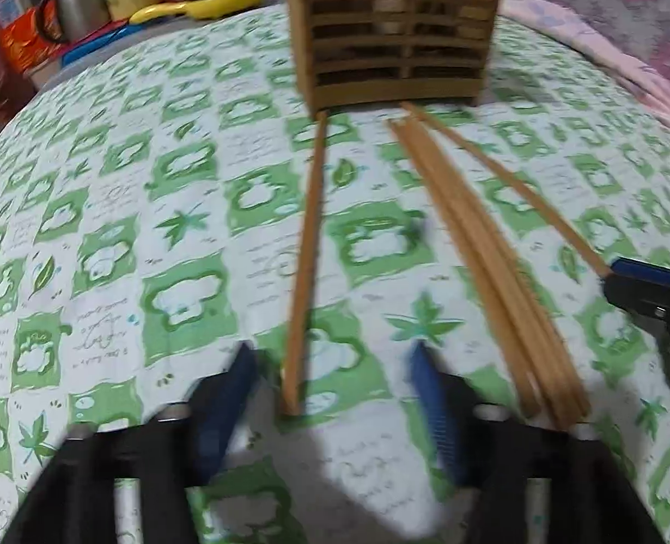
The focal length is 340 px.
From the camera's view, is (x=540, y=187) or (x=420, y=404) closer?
(x=420, y=404)

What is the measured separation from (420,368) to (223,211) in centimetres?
12.3

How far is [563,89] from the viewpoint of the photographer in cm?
26.6

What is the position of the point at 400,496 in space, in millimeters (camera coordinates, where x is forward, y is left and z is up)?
(96, -23, -78)

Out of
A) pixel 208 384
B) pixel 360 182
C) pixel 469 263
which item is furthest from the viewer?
pixel 360 182

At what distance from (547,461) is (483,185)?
15.7 cm

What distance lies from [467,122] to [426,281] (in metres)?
0.144

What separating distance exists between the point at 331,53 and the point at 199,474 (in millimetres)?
219

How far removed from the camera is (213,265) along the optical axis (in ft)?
0.484

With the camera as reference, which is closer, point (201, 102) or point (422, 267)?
point (422, 267)

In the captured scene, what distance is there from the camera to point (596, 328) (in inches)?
5.02

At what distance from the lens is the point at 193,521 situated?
0.146 ft

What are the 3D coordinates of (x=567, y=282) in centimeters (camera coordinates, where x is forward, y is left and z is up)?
(14.2, -12.0, -0.6)

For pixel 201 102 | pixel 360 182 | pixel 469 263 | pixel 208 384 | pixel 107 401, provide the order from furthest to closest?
pixel 201 102 > pixel 360 182 > pixel 469 263 > pixel 107 401 > pixel 208 384

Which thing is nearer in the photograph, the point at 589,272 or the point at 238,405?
the point at 238,405

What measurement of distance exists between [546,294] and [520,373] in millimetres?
46

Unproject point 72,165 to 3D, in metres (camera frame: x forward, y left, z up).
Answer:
(0.200, 0.213, 0.085)

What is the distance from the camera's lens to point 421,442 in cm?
10.7

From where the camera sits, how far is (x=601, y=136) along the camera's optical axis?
0.718 feet

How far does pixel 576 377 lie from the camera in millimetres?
113

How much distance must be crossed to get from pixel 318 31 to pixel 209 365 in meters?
0.191

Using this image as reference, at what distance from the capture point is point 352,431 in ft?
0.360

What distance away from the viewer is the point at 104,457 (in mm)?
58
